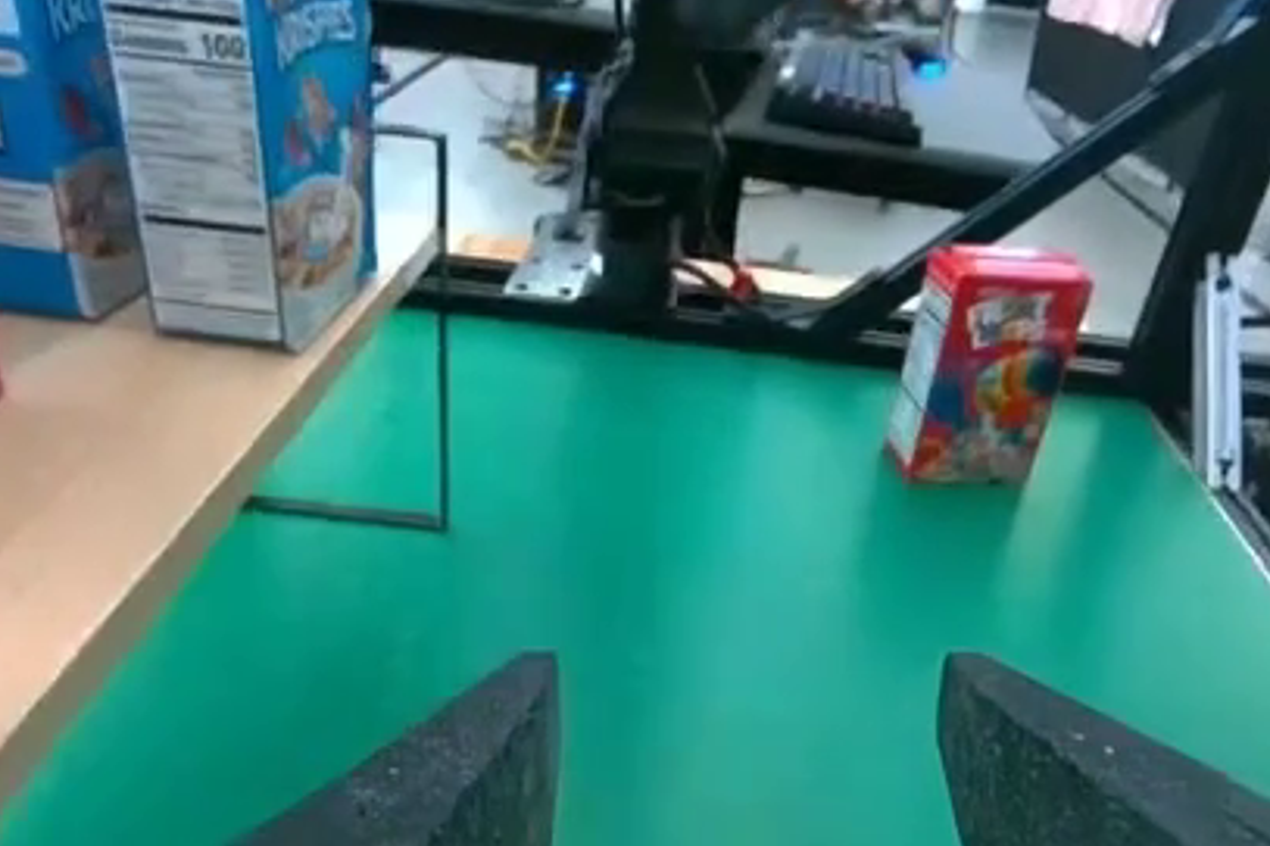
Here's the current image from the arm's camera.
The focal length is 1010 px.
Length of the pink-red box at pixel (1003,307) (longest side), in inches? 4.9
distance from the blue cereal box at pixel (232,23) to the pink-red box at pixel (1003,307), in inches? 15.1
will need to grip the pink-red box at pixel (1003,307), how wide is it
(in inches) 3.2
